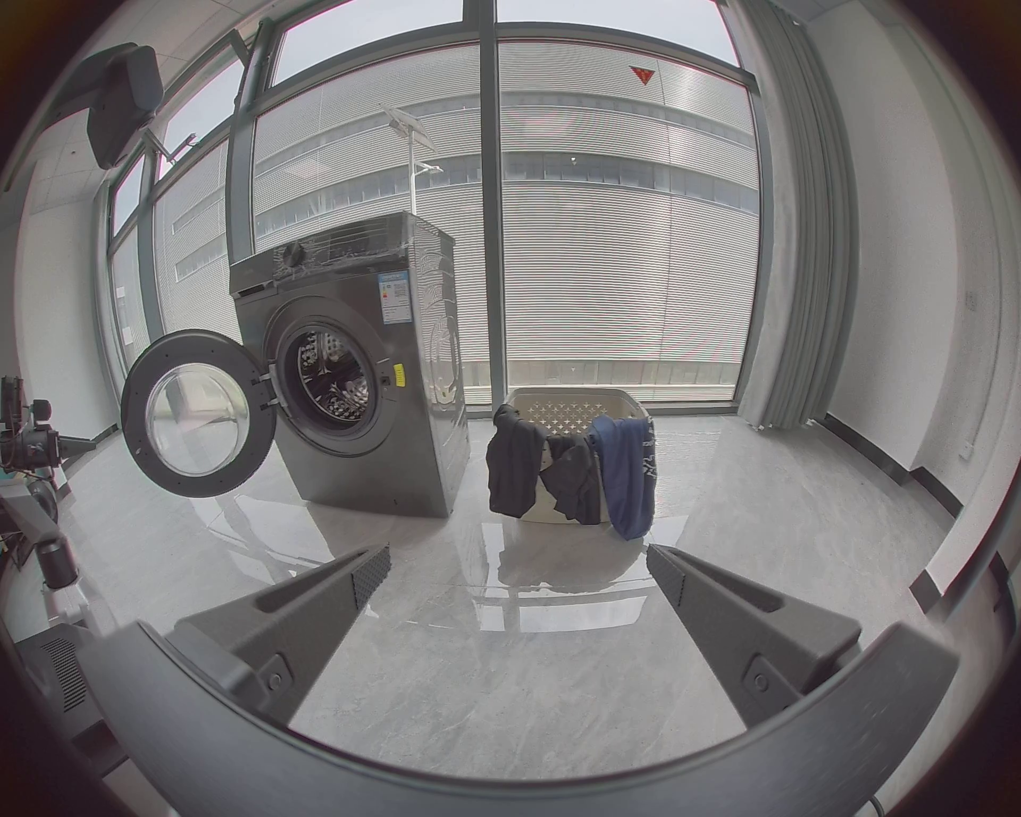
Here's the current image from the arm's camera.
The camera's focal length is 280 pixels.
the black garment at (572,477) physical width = 13.9 centimetres
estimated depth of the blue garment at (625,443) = 61.8 centimetres
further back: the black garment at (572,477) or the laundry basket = the laundry basket
